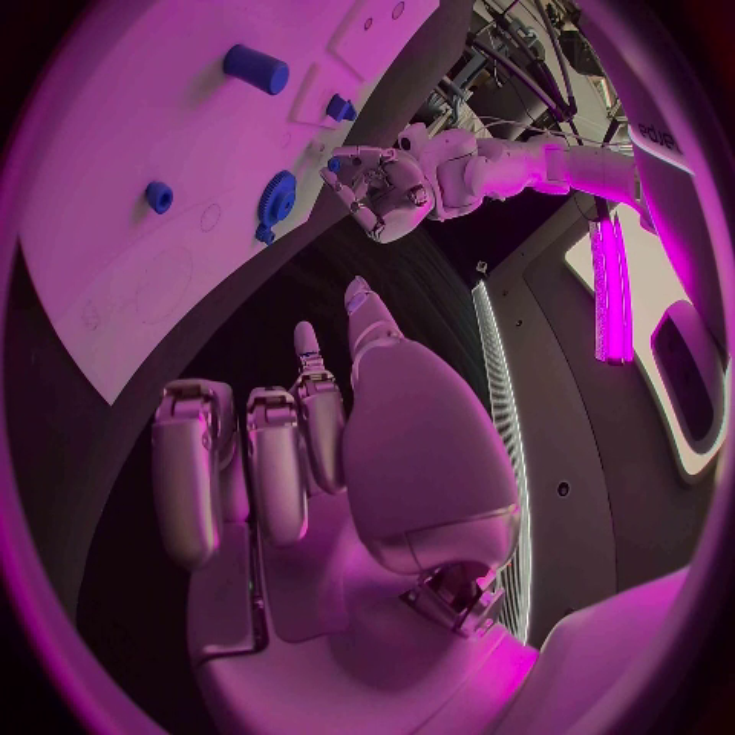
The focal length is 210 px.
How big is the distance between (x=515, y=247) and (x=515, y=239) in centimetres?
10.0

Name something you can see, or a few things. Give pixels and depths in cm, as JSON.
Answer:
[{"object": "gear", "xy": [276, 204], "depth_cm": 20.9}]

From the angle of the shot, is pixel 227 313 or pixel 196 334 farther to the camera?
pixel 227 313

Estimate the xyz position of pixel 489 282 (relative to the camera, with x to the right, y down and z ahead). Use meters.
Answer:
(1.841, -0.975, 2.564)

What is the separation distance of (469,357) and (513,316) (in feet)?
3.230

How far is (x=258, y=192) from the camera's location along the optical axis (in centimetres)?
18.0

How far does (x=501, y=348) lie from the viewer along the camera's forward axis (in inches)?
82.83

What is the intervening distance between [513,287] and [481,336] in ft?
2.386

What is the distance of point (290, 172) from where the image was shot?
0.209m

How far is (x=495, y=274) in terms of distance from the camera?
98.81 inches

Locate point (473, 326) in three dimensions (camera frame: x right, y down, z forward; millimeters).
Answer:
(1342, -382, 2248)

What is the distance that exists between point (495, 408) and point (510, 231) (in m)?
2.020

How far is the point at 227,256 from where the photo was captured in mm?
202

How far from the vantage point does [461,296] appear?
7.429 ft

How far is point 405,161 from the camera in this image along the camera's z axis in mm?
196

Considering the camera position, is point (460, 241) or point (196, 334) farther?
point (460, 241)

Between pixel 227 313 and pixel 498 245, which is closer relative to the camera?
pixel 227 313

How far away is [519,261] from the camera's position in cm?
224.5
